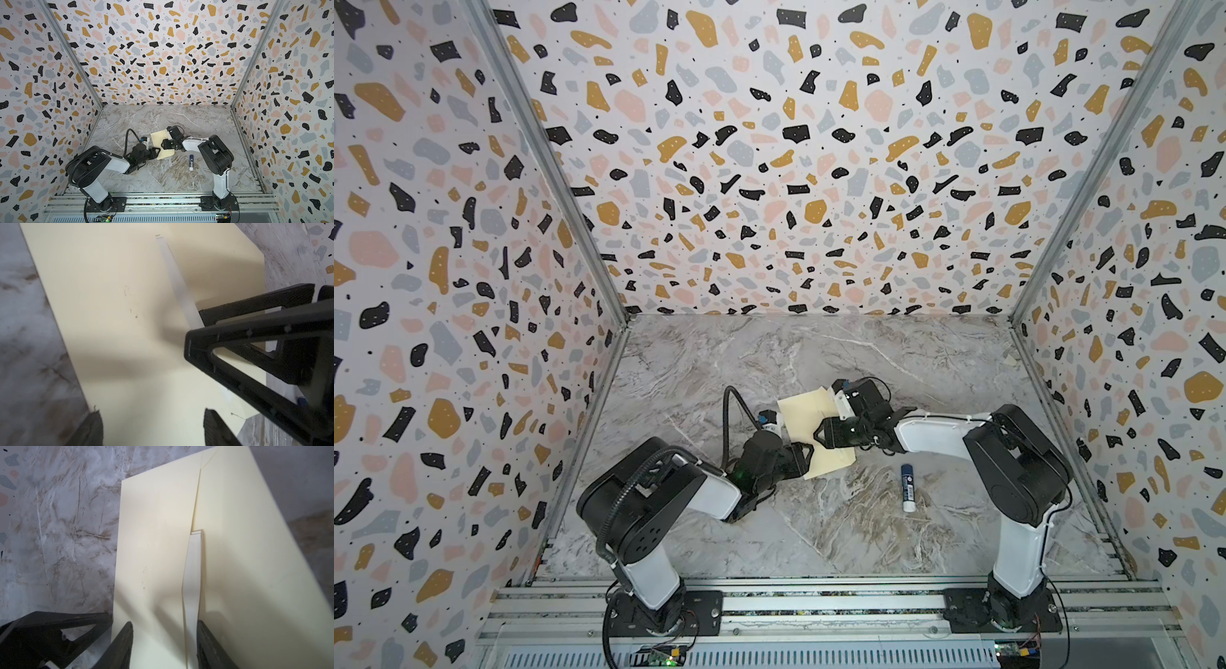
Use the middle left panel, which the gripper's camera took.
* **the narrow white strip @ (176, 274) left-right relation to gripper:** Right.
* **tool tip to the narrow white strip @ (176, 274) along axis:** 9.0cm.
